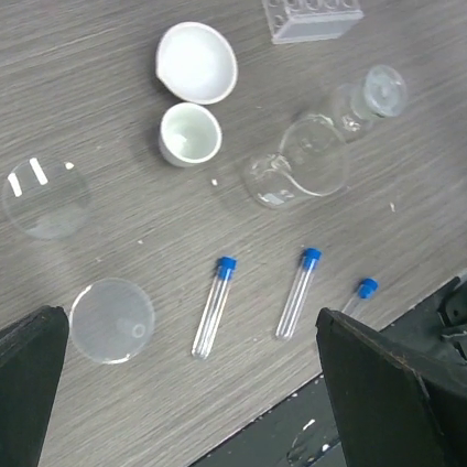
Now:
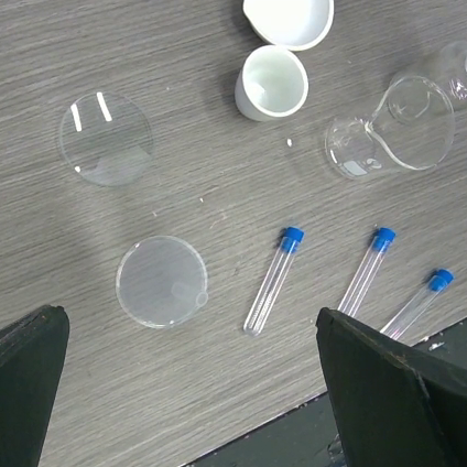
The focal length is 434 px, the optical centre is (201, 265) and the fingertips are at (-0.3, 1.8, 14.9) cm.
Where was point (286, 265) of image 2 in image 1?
[225, 291]
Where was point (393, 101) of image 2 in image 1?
[301, 137]
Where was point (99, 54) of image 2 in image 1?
[33, 124]
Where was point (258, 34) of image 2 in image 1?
[173, 93]
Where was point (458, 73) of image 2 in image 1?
[347, 111]
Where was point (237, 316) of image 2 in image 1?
[186, 343]
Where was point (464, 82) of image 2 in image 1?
[353, 117]
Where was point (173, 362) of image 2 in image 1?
[131, 394]
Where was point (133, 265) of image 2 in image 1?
[84, 309]
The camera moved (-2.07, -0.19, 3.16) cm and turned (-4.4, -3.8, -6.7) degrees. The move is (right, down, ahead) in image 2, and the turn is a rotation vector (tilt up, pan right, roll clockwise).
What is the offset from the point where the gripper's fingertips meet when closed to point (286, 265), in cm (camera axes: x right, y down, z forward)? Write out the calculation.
Match in image 1: (225, 291)
Lens distortion: small
With the camera's turn undone = (225, 291) rotated by (4.4, 3.8, 6.7) degrees = (253, 262)
Shift in x = 253 - 286 = -33 px
Pixels from centre = 253 - 201 = 52 px
Depth = (focal length * move right - pixels from centre * move ahead) / shift = (434 * (-2.07) - 52 * 3.16) / (-33) = (-898.38 - 164.32) / (-33) = -1062.7 / (-33) = 32.2 cm
Right of the camera = (x - centre x) * depth / focal length = (286 - 201) * 32.2 / 434 = 6.3 cm
Down from the camera = (y - centre y) * depth / focal length = (265 - 265) * 32.2 / 434 = 0.0 cm
Offset = (right, down, depth) - fingertips = (6.3, 0.0, 32.2) - (-0.3, 1.8, 14.9) = (6.6, -1.8, 17.3) cm
Would the fingertips close on that exact spot? no
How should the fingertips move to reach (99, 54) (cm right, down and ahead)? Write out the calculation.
Match in image 1: (33, 124)
Lens distortion: small
With the camera's turn undone = (33, 124) rotated by (4.4, 3.8, 6.7) degrees = (80, 72)
Shift in x = 80 - 99 = -19 px
Pixels from centre = 80 - 201 = -121 px
Depth = (focal length * move right - pixels from centre * move ahead) / shift = (434 * (-2.07) - (-121) * 3.16) / (-19) = (-898.38 - (-382.36)) / (-19) = -516.02 / (-19) = 27.2 cm
Right of the camera ~ -6.4 cm
Down from the camera ~ -13.4 cm
Offset = (right, down, depth) - fingertips = (-6.4, -13.4, 27.2) - (-0.3, 1.8, 14.9) = (-6.1, -15.2, 12.3) cm
Would the fingertips close on that exact spot? no
